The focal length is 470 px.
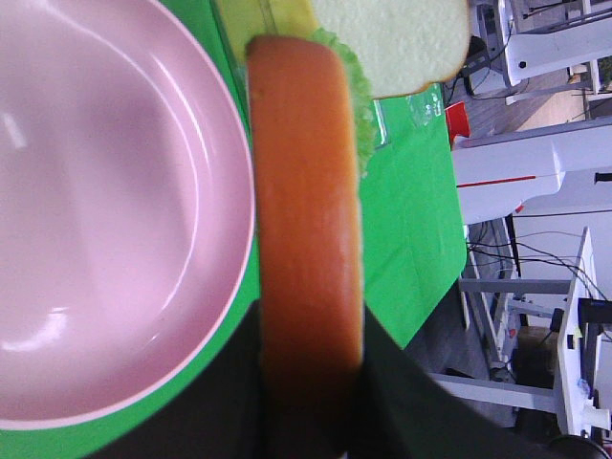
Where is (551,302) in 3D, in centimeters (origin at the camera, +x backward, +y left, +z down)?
(-330.6, -171.3, 65.2)

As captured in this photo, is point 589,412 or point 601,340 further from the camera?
point 601,340

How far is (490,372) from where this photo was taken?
3175 mm

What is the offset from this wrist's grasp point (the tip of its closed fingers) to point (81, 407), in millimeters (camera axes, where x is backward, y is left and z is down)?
(-83, 95, 53)

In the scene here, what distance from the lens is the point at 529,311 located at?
340.0cm

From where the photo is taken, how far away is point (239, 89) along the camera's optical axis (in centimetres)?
34.3

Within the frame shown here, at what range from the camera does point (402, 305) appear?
0.533 meters

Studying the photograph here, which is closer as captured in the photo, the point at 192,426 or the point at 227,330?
the point at 192,426

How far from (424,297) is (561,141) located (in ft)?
4.446

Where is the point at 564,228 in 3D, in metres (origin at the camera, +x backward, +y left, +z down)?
(-2.875, -1.570, 0.117)

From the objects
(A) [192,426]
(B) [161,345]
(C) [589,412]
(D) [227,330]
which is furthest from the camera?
(C) [589,412]

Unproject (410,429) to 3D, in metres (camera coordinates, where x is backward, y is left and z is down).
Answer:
(-0.065, -0.015, 0.030)

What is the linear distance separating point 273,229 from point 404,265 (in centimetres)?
49.1

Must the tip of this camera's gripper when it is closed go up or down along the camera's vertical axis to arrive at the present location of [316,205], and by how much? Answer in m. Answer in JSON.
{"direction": "up", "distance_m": 0.032}

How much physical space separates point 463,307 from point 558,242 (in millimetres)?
717

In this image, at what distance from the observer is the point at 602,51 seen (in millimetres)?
2885

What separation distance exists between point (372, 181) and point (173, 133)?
0.871 ft

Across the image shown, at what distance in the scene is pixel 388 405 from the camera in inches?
2.83

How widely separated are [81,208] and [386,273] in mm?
347

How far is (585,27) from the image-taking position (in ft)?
9.453

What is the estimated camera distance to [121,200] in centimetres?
25.2

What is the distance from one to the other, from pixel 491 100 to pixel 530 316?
1.815 metres

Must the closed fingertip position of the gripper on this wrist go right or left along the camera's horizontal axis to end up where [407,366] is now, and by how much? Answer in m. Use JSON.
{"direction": "right", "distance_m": 0.019}

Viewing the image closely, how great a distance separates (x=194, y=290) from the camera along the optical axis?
0.906 ft

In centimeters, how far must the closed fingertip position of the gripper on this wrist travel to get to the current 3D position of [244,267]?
17.0

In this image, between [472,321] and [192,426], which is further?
[472,321]

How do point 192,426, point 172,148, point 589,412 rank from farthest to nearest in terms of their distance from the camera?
1. point 589,412
2. point 172,148
3. point 192,426
